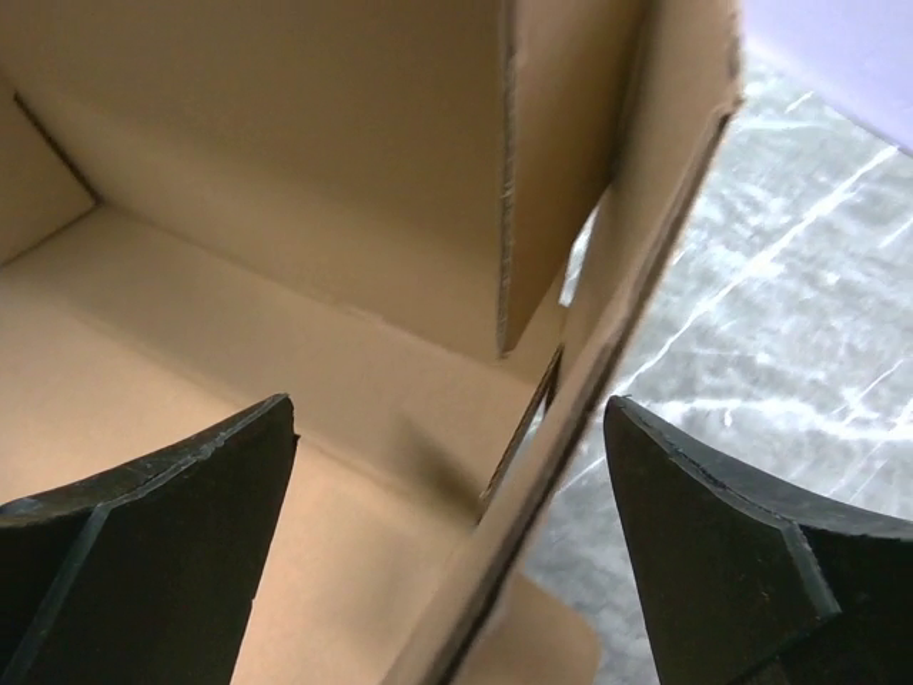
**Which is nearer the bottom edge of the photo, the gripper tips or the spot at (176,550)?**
the spot at (176,550)

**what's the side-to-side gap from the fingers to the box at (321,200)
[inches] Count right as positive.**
-1.9

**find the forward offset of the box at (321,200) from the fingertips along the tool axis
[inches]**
3.4

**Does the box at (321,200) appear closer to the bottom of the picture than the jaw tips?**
no

